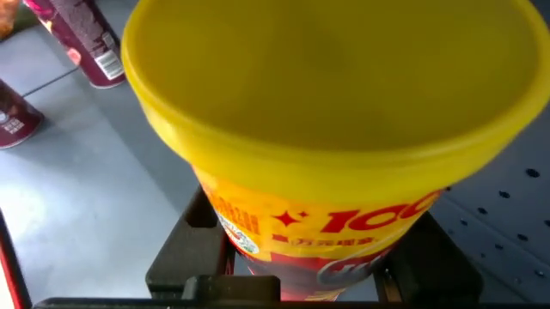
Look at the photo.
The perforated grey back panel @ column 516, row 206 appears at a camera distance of 172 millimeters.
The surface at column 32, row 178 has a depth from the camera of 309 millimeters.
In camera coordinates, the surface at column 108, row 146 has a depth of 328 millimeters.
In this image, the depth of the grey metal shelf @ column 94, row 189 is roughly 294 millimeters.
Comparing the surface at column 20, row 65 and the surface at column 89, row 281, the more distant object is the surface at column 20, row 65.
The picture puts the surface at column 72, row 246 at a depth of 259 millimeters.
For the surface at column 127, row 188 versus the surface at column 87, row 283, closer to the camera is the surface at column 87, row 283.
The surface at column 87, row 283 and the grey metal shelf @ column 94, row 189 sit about 96 millimeters from each other.
